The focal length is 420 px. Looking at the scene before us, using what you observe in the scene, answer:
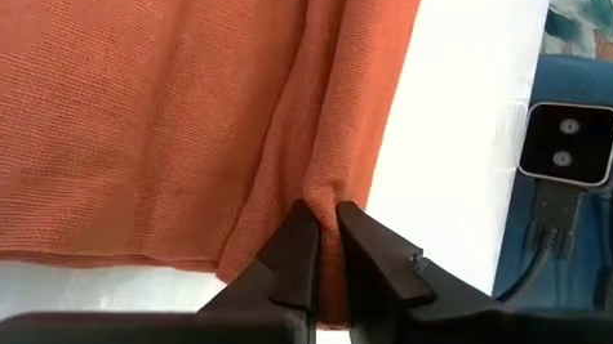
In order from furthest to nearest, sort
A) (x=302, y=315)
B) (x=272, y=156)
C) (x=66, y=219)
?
(x=272, y=156) → (x=66, y=219) → (x=302, y=315)

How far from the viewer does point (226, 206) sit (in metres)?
0.11

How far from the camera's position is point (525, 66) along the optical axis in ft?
0.78

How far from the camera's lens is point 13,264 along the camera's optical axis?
81 millimetres

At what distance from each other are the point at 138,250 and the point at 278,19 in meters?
0.07

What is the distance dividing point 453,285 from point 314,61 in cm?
7.0

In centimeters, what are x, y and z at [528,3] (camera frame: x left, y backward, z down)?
(-11.9, -22.6, -9.1)

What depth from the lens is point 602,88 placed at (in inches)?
26.03

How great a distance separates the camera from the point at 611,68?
67.7cm

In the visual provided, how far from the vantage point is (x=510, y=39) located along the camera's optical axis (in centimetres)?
21.9

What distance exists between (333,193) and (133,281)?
5.3 cm

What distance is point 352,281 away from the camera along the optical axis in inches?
3.24

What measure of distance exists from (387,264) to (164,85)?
0.06 meters

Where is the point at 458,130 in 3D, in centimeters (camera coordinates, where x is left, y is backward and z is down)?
(-7.0, -19.6, -1.9)

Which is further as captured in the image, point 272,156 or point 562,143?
point 562,143

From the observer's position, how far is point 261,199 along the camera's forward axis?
0.361ft

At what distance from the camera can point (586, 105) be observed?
0.24 m

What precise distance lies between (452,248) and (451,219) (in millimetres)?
16

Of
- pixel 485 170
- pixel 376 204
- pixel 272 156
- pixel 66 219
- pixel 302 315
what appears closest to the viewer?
pixel 302 315

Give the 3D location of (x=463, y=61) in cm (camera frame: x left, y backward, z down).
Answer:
(-7.0, -18.9, -5.0)

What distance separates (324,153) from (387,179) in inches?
2.58

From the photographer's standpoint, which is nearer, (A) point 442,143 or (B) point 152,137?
(B) point 152,137

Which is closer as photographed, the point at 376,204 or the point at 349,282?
the point at 349,282
